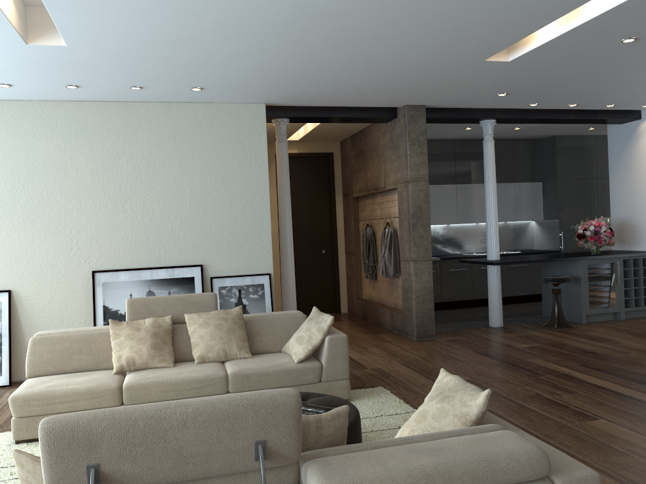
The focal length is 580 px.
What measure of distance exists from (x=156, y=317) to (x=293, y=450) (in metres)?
3.49

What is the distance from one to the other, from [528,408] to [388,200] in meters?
4.31

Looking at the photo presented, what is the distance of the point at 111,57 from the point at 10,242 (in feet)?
8.33

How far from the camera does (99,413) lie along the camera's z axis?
1.76 m

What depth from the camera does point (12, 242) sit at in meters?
6.21

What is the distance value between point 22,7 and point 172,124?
7.63 ft

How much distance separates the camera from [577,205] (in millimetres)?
10627

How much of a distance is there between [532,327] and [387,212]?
8.38 ft

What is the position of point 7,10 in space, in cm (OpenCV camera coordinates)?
(-214, -157, 397)

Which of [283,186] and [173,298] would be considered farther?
[283,186]

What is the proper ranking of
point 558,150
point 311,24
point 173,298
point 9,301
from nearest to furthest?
point 311,24, point 173,298, point 9,301, point 558,150

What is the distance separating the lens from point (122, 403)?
4.43 metres

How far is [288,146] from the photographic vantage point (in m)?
9.93

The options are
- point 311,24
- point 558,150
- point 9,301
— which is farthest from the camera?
point 558,150

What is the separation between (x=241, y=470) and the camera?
6.23 ft

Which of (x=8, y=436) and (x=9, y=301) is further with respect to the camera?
(x=9, y=301)

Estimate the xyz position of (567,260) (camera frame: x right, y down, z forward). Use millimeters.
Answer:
(3337, 256, 7949)

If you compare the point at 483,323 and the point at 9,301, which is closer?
the point at 9,301

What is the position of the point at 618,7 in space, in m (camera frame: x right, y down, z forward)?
(2.17, -1.72, 4.26)

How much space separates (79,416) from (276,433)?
60cm

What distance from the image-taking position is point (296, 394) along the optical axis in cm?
191

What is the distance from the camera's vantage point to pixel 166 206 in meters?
6.61

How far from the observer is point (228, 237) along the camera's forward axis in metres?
6.79
